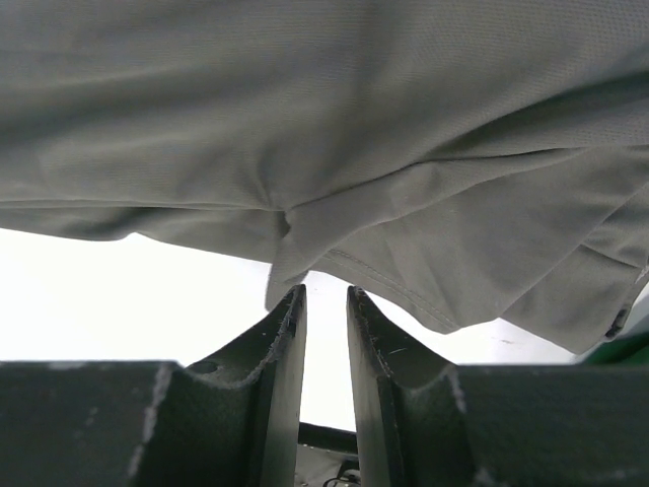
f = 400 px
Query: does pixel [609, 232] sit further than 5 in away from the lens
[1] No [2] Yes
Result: 2
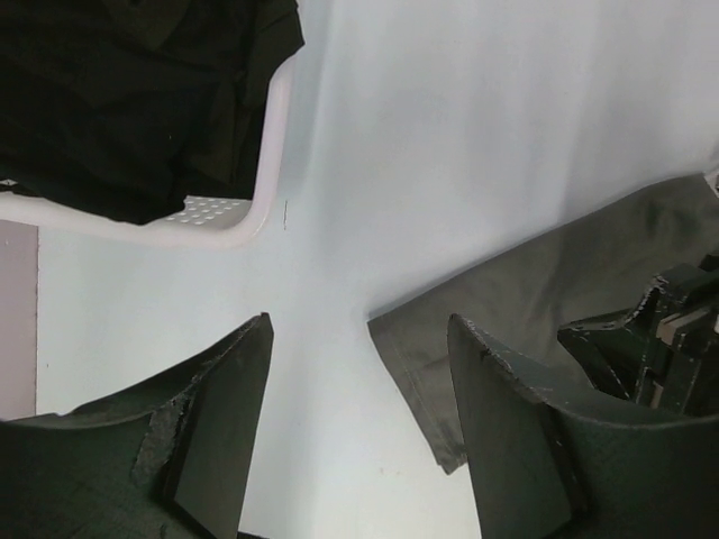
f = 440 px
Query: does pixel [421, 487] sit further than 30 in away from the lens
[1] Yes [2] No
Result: 2
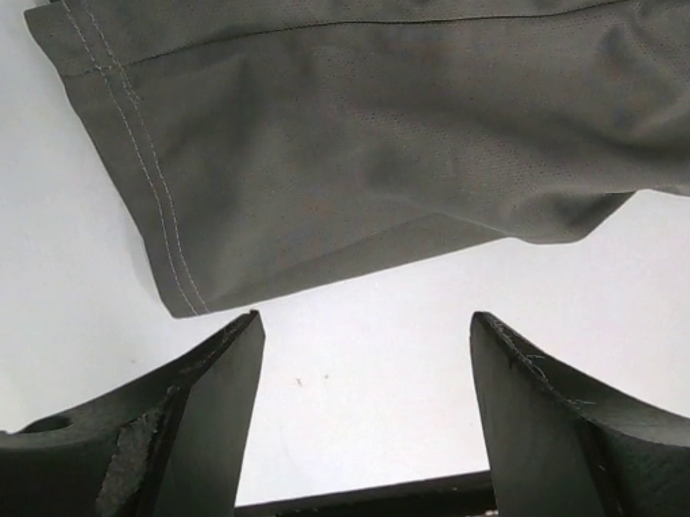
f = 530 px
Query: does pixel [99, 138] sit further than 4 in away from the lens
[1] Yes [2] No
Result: 1
